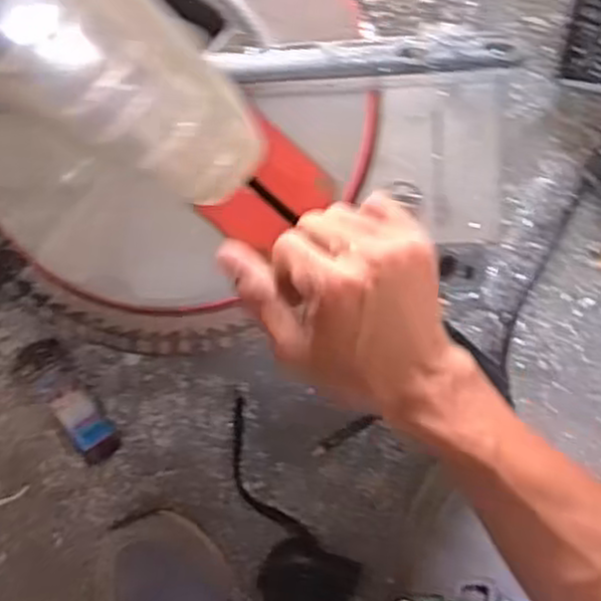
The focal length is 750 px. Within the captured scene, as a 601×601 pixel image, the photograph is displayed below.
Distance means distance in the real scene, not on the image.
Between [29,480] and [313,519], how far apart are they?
0.747 ft

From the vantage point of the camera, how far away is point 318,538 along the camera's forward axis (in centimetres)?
59.9

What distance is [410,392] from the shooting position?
1.275ft

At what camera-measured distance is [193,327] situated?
20.71 inches

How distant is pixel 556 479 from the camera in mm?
403

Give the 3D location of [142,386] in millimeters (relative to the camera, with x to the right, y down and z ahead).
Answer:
(-122, 67, 579)

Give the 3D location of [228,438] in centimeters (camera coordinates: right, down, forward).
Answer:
(-5.7, 10.9, 59.1)

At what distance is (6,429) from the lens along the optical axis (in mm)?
585

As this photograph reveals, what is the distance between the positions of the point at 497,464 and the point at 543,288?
0.221 meters

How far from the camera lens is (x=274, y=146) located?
0.482m

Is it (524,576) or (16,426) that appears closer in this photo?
(524,576)

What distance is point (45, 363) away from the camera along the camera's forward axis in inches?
22.04

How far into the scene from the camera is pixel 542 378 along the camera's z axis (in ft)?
1.909

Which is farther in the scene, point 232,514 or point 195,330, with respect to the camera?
point 232,514

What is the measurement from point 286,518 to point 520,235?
28.6cm

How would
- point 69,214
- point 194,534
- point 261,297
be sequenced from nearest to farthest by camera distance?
point 261,297 → point 69,214 → point 194,534

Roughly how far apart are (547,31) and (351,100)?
0.568 ft

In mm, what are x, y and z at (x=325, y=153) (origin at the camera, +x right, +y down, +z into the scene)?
(16, -95, 488)

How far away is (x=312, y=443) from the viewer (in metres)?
0.589

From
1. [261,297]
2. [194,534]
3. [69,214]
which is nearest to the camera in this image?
[261,297]

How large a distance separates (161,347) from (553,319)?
0.297m

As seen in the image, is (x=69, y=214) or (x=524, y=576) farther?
(x=69, y=214)

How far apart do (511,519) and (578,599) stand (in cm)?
5.2
